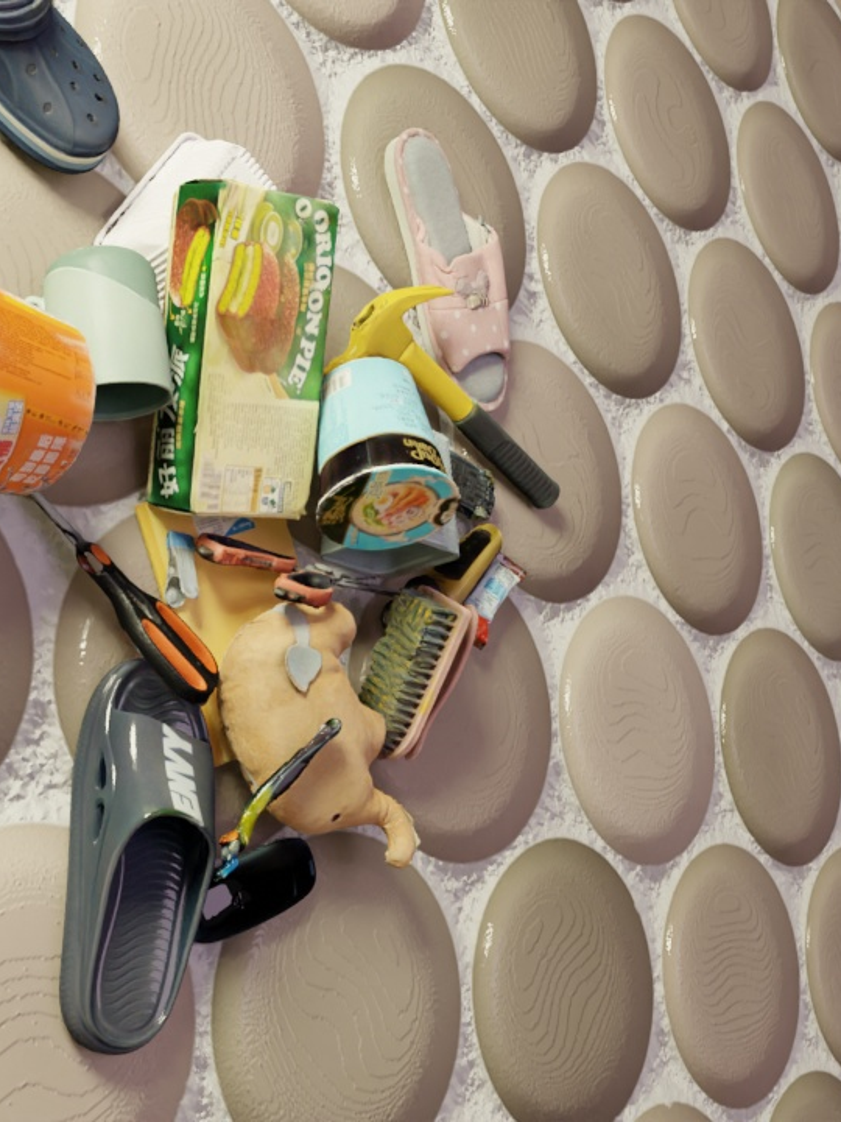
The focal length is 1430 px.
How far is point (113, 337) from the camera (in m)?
0.973
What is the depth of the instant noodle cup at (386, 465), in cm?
110.0
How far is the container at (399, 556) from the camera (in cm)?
119.5
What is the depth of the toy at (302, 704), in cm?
107.9
